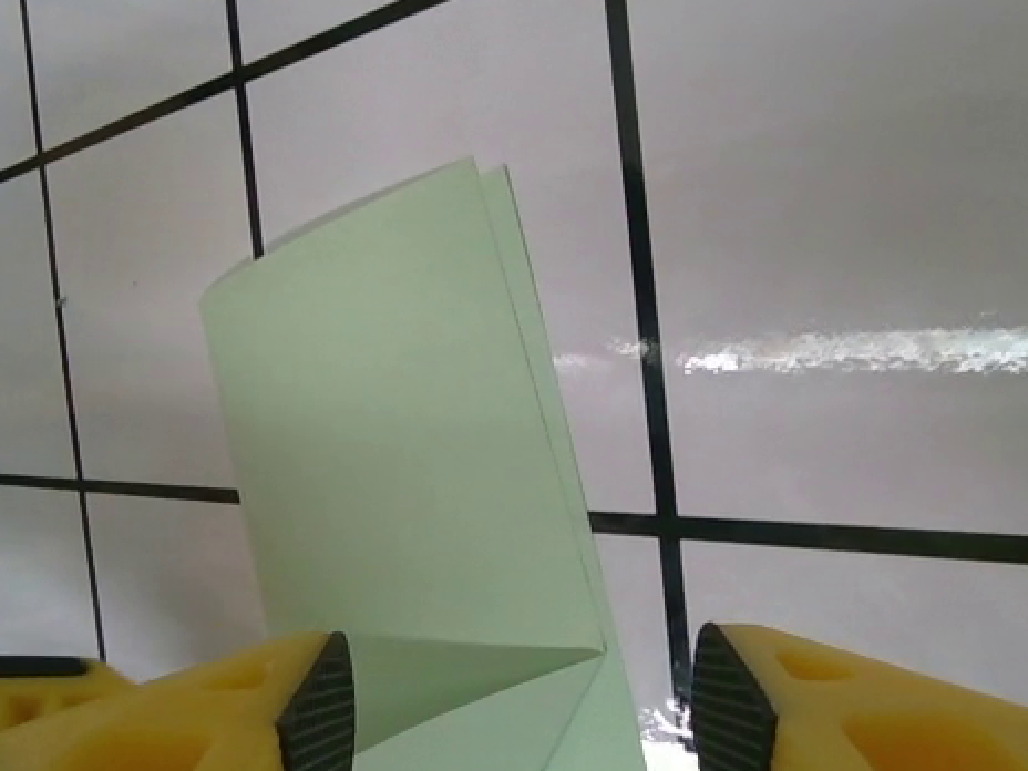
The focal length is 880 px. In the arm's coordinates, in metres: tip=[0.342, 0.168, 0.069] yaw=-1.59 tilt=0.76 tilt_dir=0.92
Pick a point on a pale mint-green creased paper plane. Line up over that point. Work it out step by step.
Pale mint-green creased paper plane: at (384, 371)
Where the gripper would land: (743, 552)
Offset right in the picture: about -0.078 m
Offset up in the picture: about 0.027 m
Picture right, in the arm's axes = (cos(yaw), sin(yaw)) = (cos(-1.59), sin(-1.59)) = (-0.019, -1.000)
Picture up, in the arm's axes = (-sin(yaw), cos(yaw)) = (1.000, -0.019)
Move = offset right * picture right + offset up * picture up = -0.078 * (-0.019, -1.000) + 0.027 * (1.000, -0.019) = (0.028, 0.077) m
Goal = tip + move = (0.342, 0.168) + (0.028, 0.077) = (0.370, 0.245) m
Length of the move = sqrt(0.028^2 + 0.077^2) = 0.082 m
Lined up to begin with (within 0.02 m)? 0.082 >= 0.02, so no
